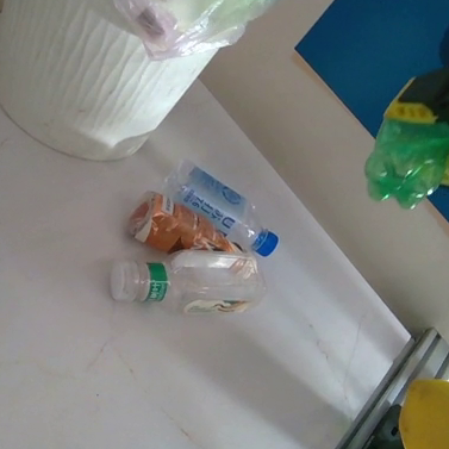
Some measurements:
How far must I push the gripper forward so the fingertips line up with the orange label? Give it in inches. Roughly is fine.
About 15 in.
